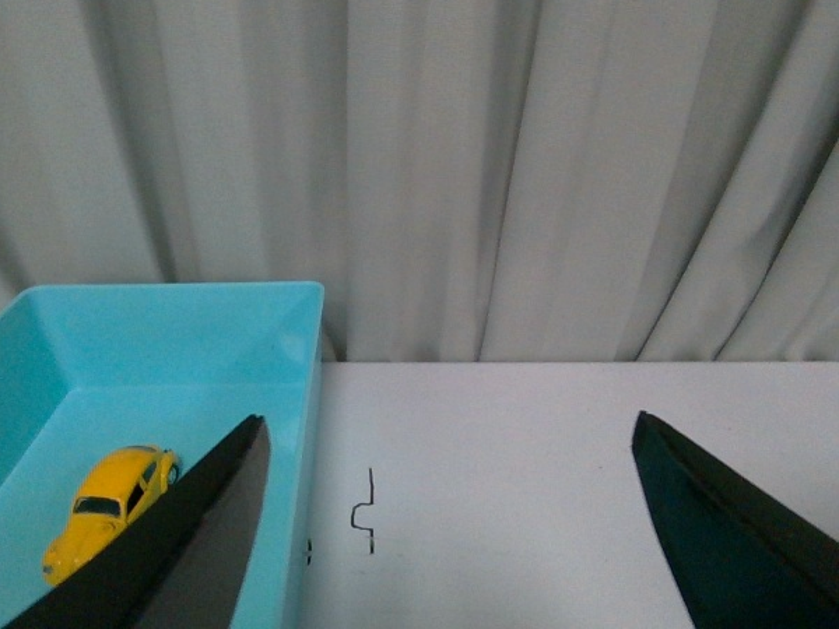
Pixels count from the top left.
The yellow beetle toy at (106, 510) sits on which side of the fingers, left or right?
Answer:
Left
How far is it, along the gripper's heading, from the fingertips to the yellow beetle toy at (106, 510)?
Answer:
0.151 meters
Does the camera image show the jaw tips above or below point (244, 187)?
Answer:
Below
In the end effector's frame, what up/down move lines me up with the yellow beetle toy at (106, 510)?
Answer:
0.210 meters down
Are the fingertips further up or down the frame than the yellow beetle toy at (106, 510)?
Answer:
Up
